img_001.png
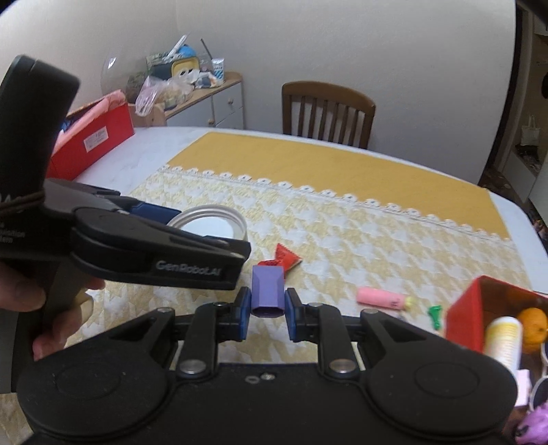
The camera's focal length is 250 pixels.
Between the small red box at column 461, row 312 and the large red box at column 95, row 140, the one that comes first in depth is the small red box.
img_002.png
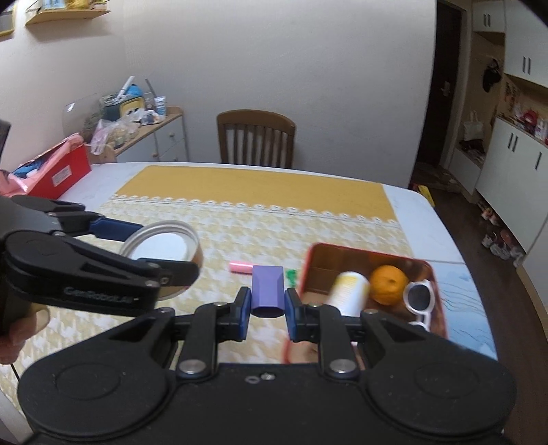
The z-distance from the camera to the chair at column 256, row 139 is 1235 mm.
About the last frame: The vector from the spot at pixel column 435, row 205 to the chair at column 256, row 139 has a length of 1769 mm.
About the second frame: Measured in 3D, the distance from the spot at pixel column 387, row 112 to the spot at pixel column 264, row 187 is 931 mm.
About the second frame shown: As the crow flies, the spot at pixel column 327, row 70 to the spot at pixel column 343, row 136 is 350 mm.
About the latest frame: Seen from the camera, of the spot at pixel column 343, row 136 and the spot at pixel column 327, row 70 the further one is the spot at pixel column 343, row 136.
